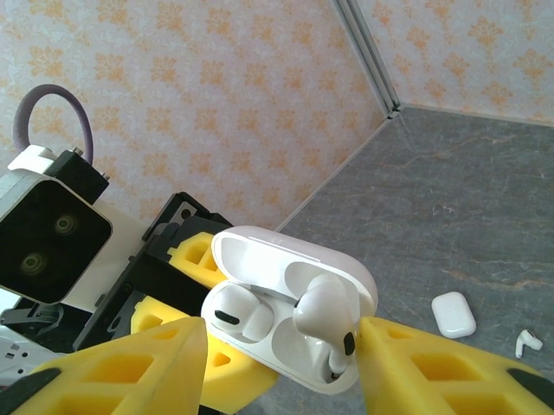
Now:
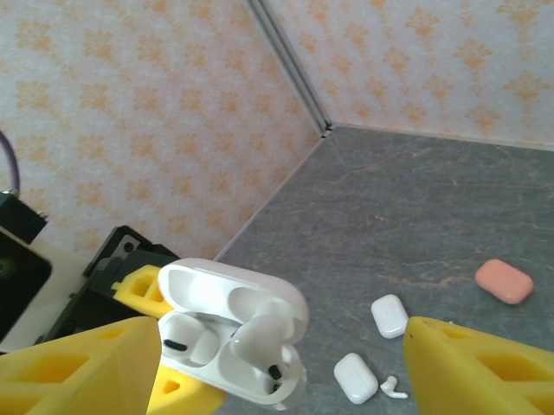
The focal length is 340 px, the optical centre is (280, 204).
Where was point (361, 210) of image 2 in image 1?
[427, 199]
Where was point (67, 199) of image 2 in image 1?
[136, 168]
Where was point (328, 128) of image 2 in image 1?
[395, 109]
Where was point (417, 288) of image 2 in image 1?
[487, 288]
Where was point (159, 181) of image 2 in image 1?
[220, 155]
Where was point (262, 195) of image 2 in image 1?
[320, 176]
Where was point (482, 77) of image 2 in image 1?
out of view
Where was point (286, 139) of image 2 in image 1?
[349, 119]
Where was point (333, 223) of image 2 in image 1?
[395, 210]
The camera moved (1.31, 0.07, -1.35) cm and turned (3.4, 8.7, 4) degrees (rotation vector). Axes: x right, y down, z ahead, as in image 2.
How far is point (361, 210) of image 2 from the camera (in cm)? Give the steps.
In image 1: (427, 199)
Lens distortion: small
Without the rotation = (427, 199) rotated by (-3.4, -8.7, -4) degrees = (369, 211)
Parallax in x = 369 − 361 = 8 px, too small to triangulate
Depth ≈ 65.5 cm
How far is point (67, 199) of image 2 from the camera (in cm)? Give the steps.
In image 1: (136, 168)
Lens distortion: small
Without the rotation = (136, 168) rotated by (-3.4, -8.7, -4) degrees = (69, 199)
Parallax in x = 69 − 67 = 2 px, too small to triangulate
Depth ≈ 64.6 cm
